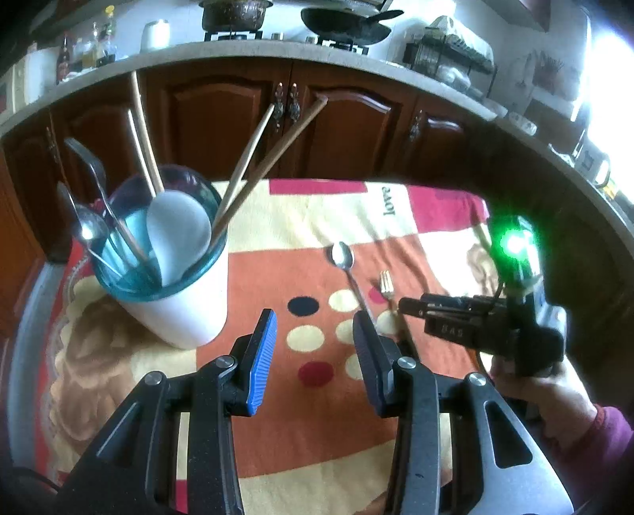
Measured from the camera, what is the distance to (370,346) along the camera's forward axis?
91 mm

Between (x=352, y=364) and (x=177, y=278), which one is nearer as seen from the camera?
(x=177, y=278)

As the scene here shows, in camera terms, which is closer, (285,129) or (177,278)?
(177,278)

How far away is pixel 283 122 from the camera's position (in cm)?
60.7

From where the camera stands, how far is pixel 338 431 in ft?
0.611

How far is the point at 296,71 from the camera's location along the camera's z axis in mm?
497

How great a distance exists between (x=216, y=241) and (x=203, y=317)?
71 millimetres

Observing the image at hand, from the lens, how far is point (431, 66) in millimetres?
797

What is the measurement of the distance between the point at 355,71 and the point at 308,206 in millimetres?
483

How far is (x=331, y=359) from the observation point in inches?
9.41

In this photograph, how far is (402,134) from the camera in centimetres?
69.1

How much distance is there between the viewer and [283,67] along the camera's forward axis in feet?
1.590

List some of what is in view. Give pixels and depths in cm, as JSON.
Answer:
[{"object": "spoon", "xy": [344, 258], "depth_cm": 33.5}, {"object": "utensil holder", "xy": [185, 301], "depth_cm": 15.1}, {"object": "white ladle", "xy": [178, 233], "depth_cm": 15.0}]

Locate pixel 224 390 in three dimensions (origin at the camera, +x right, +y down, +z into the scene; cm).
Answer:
(-3.0, 4.4, 6.9)

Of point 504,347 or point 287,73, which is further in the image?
point 287,73

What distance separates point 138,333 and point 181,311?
0.122 meters

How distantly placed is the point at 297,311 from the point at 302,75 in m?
0.594

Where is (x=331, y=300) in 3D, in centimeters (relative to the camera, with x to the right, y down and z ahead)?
(2.2, 4.9, 29.0)
